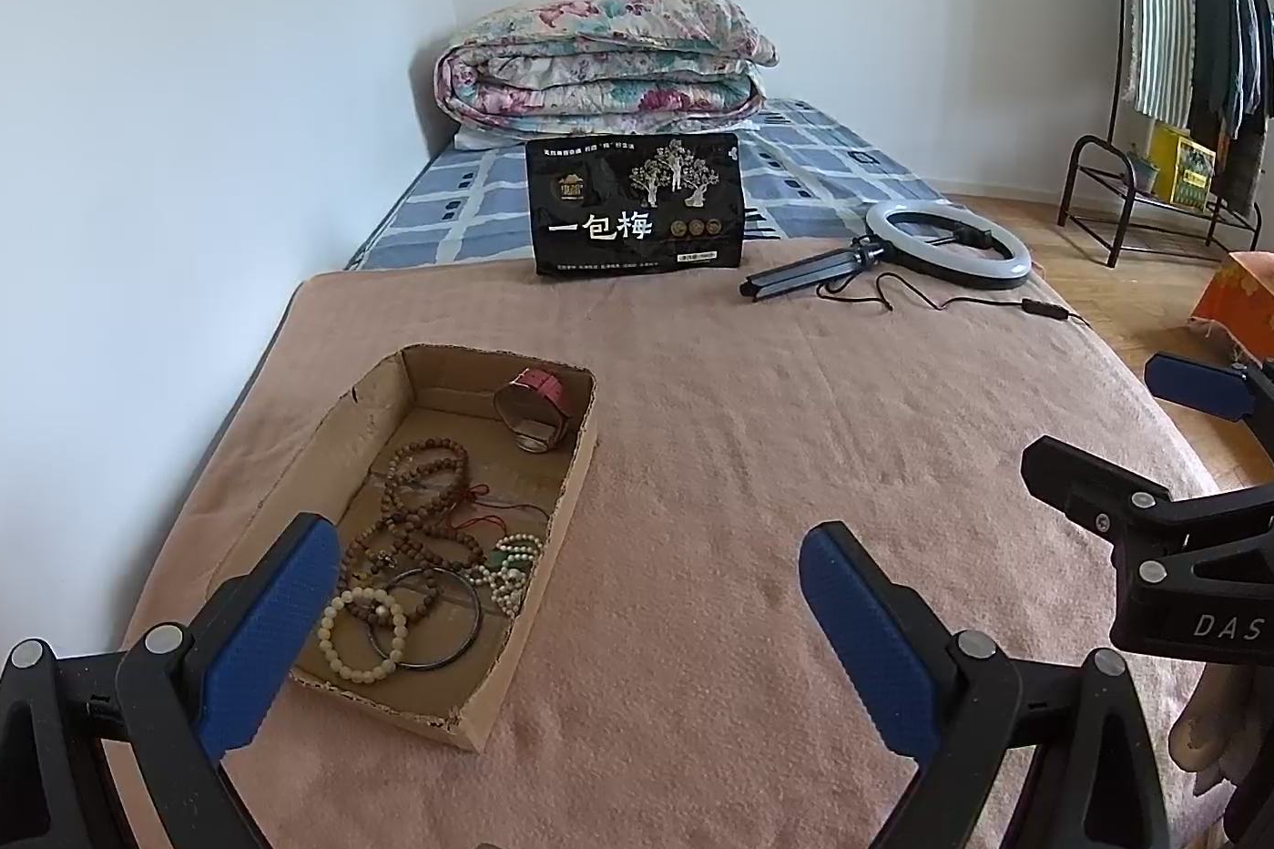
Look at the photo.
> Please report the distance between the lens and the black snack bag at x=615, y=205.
58.6 cm
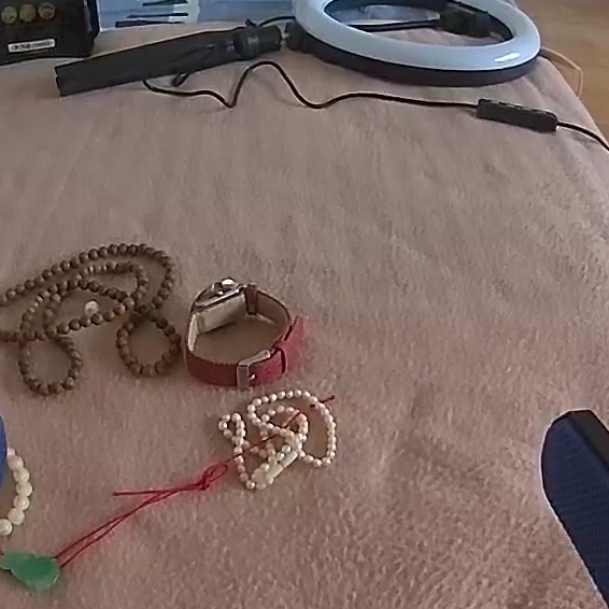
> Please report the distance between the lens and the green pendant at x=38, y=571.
24.5 cm
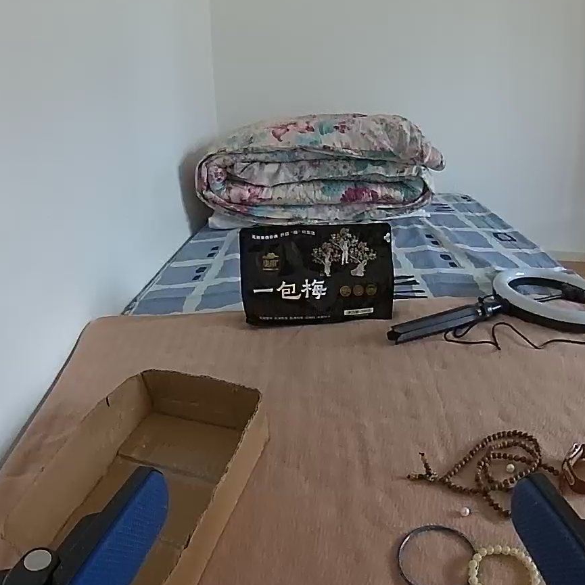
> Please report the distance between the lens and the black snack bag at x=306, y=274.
63.0 cm
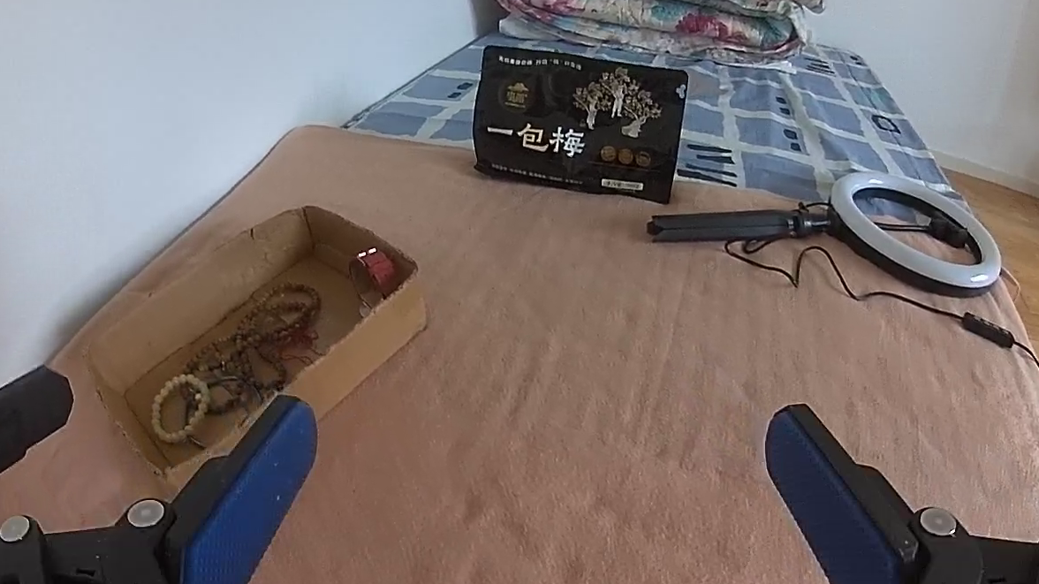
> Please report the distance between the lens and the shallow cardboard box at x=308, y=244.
50.4 cm
